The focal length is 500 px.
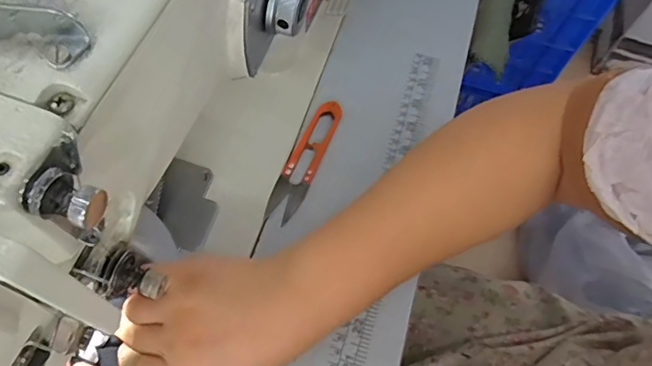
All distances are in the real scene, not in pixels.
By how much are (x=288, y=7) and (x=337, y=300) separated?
0.586 ft

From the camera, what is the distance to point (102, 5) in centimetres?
18.2

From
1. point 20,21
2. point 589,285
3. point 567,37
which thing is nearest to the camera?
point 20,21

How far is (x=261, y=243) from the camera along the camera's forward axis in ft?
1.248

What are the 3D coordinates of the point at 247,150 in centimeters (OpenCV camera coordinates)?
(-6.8, -2.8, 41.9)

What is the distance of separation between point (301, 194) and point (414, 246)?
11.9 centimetres

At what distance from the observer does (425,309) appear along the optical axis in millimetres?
548

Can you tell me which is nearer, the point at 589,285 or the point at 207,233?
the point at 207,233

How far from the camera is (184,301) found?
286mm

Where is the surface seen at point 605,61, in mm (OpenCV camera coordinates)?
(808, -355, 1476)

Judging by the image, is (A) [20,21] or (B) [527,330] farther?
(B) [527,330]

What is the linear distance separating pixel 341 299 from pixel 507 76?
2.308 feet

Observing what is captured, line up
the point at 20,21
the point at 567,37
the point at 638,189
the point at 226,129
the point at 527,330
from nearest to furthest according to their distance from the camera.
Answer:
the point at 20,21
the point at 638,189
the point at 226,129
the point at 527,330
the point at 567,37

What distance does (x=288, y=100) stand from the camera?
443mm

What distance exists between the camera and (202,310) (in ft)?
0.933

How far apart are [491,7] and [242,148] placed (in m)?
0.328

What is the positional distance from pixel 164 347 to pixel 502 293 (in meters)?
0.402

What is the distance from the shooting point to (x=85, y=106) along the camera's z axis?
6.79 inches

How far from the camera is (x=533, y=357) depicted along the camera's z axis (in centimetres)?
50.2

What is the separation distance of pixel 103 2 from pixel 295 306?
0.187 meters

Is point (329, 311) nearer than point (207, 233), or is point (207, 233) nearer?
point (329, 311)

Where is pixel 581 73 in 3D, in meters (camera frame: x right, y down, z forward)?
(0.764, -0.329, 1.524)

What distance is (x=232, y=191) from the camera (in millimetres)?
401
